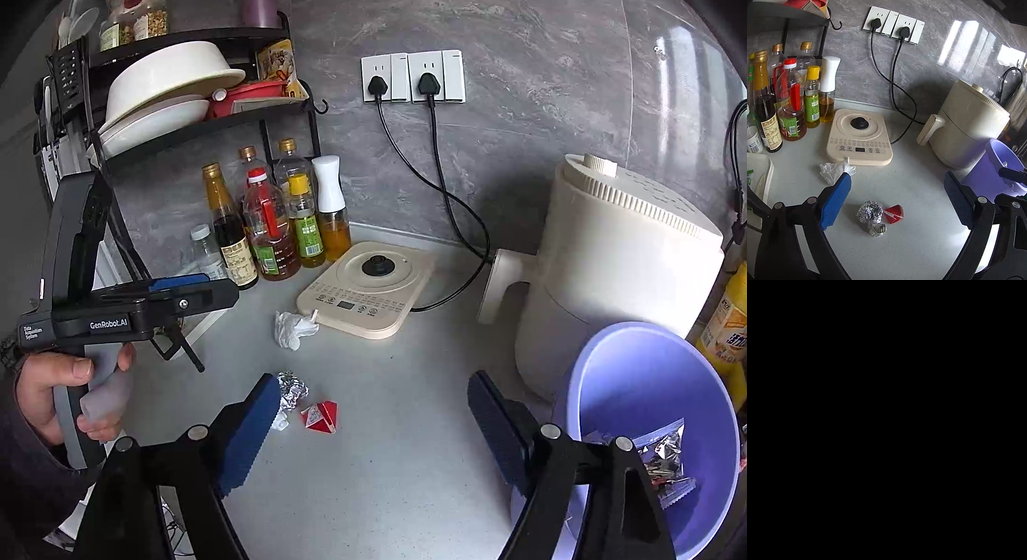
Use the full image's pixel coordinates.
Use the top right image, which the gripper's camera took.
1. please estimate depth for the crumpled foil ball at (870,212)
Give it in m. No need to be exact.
Estimated at 0.21 m.
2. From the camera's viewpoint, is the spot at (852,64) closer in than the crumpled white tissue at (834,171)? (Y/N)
N.
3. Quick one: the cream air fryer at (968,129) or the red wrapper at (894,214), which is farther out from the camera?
the cream air fryer
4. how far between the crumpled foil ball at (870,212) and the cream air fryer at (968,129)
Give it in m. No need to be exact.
Roughly 0.31 m.
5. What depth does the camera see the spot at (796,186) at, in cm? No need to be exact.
22 cm from the camera.
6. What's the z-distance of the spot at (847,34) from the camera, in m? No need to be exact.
Somewhere near 0.29 m.
